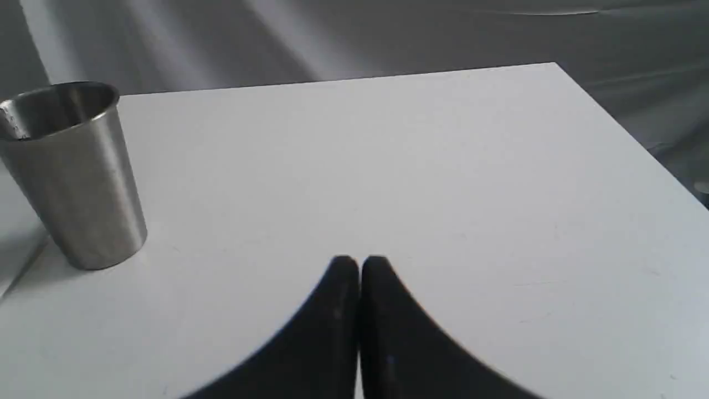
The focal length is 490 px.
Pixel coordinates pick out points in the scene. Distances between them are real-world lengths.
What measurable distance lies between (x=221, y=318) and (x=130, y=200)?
0.373ft

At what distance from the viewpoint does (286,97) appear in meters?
0.636

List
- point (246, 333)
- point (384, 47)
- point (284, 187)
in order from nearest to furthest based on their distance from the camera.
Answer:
point (246, 333) → point (284, 187) → point (384, 47)

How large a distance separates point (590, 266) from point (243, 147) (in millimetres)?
349

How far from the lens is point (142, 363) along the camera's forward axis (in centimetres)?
30.3

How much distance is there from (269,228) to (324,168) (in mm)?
104

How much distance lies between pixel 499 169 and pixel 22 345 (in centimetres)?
40.9

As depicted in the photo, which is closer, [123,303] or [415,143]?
[123,303]

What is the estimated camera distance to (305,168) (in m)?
0.491

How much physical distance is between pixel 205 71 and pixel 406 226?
1.674 ft

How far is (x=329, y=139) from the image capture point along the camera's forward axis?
0.543 meters

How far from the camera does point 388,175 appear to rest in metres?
0.479

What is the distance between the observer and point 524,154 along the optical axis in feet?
1.668

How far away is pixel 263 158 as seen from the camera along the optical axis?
51.0 centimetres

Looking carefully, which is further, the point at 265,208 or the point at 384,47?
the point at 384,47

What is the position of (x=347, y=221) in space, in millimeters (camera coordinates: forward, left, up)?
(420, 7, -29)

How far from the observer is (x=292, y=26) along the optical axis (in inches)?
30.27

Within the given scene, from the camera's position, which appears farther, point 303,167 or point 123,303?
point 303,167

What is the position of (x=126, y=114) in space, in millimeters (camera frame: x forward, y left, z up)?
(600, 276, 87)

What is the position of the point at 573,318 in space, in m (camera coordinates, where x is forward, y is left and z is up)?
(0.330, -0.144, -0.087)

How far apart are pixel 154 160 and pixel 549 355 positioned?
1.324ft

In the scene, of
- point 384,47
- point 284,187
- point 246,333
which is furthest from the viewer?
point 384,47

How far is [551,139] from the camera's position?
0.534 metres
